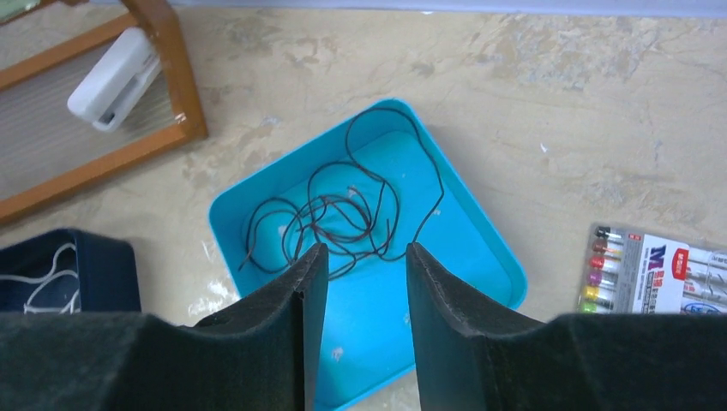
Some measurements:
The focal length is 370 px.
The camera is separated from the surface at (x=310, y=377) by 10 centimeters.
The estimated depth of the surface at (x=203, y=205) from the camera is 36 centimeters.
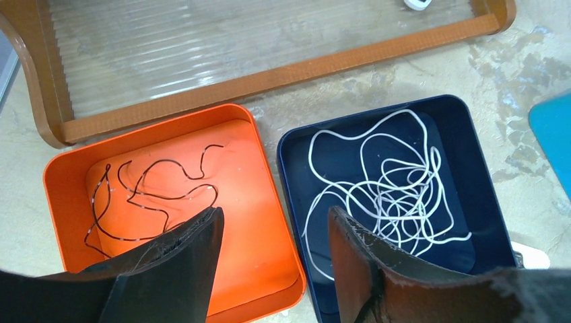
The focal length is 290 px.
The camera is separated from the surface at (x=106, y=124) by 28 centimeters.
The estimated depth of the surface at (x=108, y=100) from the camera is 30 centimeters.
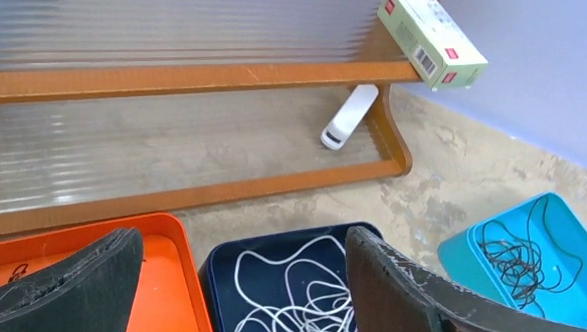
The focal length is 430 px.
The camera is separated from the surface at (x=433, y=306) by 8 centimeters.
The estimated depth of the surface at (x=400, y=108) from the camera is 64 centimeters.
